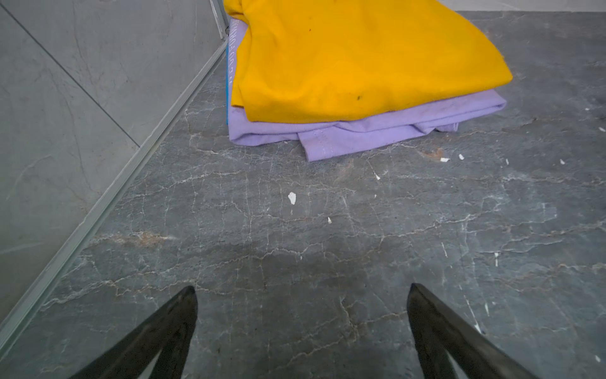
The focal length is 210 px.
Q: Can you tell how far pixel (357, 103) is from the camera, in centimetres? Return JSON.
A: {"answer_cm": 15.8}
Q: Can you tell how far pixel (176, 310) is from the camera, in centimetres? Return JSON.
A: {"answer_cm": 8.1}
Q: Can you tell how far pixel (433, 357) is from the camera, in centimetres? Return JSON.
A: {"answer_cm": 8.0}
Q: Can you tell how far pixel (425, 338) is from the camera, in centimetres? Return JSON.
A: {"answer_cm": 8.3}
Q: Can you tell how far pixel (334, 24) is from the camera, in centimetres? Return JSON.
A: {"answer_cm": 17.3}
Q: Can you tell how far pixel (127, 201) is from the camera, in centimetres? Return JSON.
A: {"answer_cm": 18.3}
